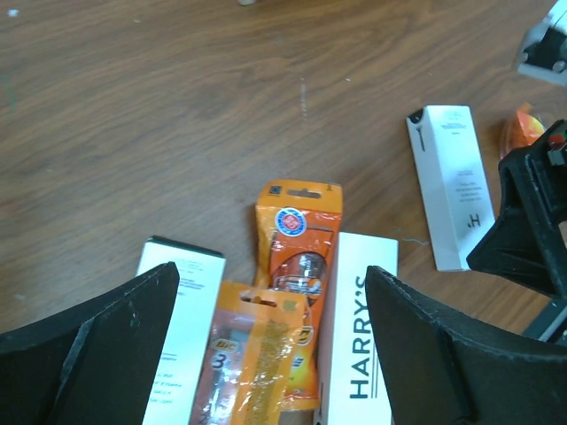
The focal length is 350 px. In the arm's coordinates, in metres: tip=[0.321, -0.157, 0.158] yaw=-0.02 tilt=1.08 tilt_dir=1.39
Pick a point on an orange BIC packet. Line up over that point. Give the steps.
Orange BIC packet: pixel (298, 212)
Where the gripper would land: (228, 279)
Gap right in the image ≈ 0.052 m
Gap up in the image ≈ 0.053 m
Image right, in the arm's axes = (cos(yaw), sin(yaw)) = (cos(-0.02), sin(-0.02)) = (1.000, -0.020)
Image up, in the arm's axes = (-sin(yaw), cos(yaw)) = (0.020, 1.000)
Move = gap right × image right + gap up × image up = 0.052 × (1.000, -0.020) + 0.053 × (0.020, 1.000) = (0.053, 0.052) m
Target = tip + move = (0.321, -0.157) + (0.053, 0.052) = (0.374, -0.105) m
Distance to move = √(0.053² + 0.052²) = 0.074 m
Lined up to begin with (within 0.02 m)? 0.074 ≥ 0.02, so no
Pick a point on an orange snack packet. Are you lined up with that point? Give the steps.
Orange snack packet: pixel (523, 130)
Where the gripper would land: (228, 279)
Gap right in the image ≈ 0.319 m
Gap up in the image ≈ 0.165 m
Image right, in the arm's axes = (cos(yaw), sin(yaw)) = (cos(-0.02), sin(-0.02)) = (1.000, -0.020)
Image up, in the arm's axes = (-sin(yaw), cos(yaw)) = (0.020, 1.000)
Move = gap right × image right + gap up × image up = 0.319 × (1.000, -0.020) + 0.165 × (0.020, 1.000) = (0.322, 0.159) m
Target = tip + move = (0.321, -0.157) + (0.322, 0.159) = (0.643, 0.002) m
Distance to move = √(0.322² + 0.159²) = 0.359 m
Lined up (within 0.02 m)? 0.359 ≥ 0.02, so no
